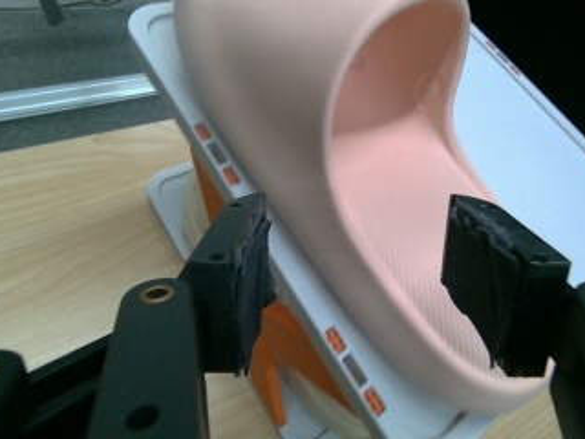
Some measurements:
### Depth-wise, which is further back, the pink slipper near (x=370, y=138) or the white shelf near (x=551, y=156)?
white shelf

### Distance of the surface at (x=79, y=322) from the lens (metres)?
0.293

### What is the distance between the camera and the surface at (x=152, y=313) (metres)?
0.067

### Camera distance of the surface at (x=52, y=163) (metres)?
0.346

